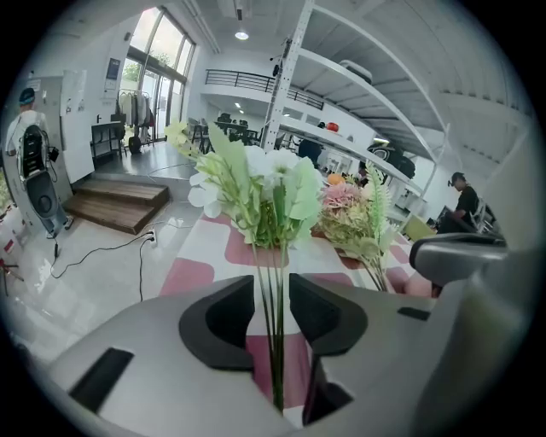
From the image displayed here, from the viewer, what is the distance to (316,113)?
486.1 cm

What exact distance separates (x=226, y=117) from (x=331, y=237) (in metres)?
4.362

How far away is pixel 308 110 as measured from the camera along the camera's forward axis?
15.668 feet

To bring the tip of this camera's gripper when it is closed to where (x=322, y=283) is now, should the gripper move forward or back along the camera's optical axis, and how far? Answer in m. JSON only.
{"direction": "back", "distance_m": 0.038}

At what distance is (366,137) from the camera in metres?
3.133

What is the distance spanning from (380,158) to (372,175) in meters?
0.963

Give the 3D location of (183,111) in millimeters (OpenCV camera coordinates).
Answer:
(-3101, -3648, 3299)

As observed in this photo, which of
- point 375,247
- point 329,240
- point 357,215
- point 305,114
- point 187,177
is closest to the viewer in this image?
point 375,247

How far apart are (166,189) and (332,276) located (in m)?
1.768

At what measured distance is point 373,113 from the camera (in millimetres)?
798

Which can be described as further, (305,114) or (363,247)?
(305,114)

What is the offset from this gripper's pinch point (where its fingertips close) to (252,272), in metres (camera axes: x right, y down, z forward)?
(-0.029, 0.013, 0.028)

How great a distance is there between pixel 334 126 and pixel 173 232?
1.598 m

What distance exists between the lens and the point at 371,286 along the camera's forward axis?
0.148 metres

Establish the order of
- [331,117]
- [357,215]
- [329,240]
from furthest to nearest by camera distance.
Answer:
[331,117], [329,240], [357,215]

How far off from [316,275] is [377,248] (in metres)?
0.087

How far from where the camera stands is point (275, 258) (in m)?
0.154

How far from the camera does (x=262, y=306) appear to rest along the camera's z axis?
0.370 ft

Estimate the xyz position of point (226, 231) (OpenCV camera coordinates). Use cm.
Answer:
(-6.5, 2.6, 18.1)

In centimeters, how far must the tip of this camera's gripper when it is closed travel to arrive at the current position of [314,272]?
7.2

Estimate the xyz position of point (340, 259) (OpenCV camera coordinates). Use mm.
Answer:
(112, 74, 186)

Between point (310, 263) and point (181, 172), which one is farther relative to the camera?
point (181, 172)

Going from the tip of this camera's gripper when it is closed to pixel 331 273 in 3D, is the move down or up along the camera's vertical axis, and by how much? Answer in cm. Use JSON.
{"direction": "down", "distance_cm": 2.9}

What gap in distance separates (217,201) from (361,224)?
18.4cm

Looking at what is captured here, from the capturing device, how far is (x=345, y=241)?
6.73 inches

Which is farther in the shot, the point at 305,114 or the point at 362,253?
the point at 305,114

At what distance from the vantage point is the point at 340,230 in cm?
17.9
